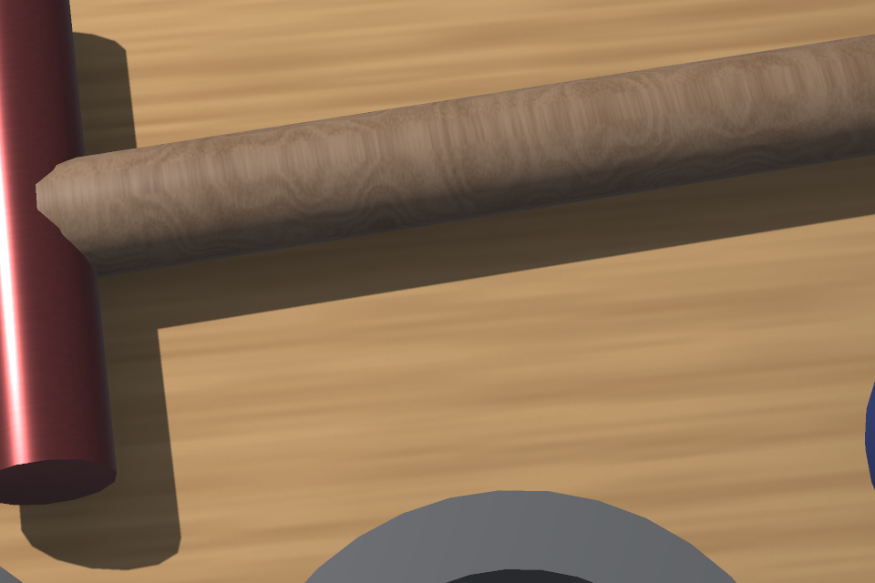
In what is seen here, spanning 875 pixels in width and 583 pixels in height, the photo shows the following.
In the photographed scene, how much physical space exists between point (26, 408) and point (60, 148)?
57 millimetres

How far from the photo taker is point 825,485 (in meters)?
0.347

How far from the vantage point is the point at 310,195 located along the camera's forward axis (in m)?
0.348

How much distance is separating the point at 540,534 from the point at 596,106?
0.089 metres

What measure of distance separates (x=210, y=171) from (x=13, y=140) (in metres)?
0.040

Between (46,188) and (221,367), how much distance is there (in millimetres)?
51

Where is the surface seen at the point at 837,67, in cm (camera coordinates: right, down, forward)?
(8.1, -4.5, 35.5)

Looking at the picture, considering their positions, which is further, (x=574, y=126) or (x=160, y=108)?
(x=160, y=108)

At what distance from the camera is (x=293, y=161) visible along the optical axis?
348mm

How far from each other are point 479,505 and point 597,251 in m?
0.071

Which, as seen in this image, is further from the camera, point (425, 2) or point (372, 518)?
point (425, 2)

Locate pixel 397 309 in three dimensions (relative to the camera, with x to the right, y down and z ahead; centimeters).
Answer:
(-0.8, 0.4, 36.3)

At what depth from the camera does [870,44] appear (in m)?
0.359

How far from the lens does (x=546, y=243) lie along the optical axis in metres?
0.368

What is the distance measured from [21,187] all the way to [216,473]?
69mm

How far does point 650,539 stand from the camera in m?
0.319

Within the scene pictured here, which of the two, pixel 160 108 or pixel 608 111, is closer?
pixel 608 111

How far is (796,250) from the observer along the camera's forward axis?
0.367 metres

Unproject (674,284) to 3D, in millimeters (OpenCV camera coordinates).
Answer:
(49, -1, 364)

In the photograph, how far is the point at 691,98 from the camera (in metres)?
0.353

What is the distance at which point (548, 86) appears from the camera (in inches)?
14.13
